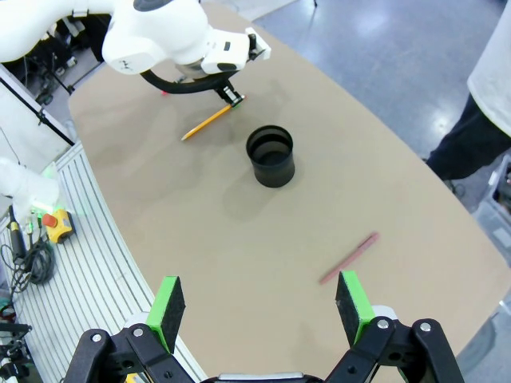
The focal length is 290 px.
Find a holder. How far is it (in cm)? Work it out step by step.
Pixel: (270, 155)
Opposite edges: (267, 125), (273, 187)
Apparent size = sqrt((273 - 267)**2 + (187 - 125)**2) = 62 px
Actual size ~ 11.9 cm
Distance = focal length * actual size / apparent size = 290 * 11.9 / 62 = 55.7 cm
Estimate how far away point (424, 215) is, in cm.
50.0
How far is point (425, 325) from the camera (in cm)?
8.4
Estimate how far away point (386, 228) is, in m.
0.506
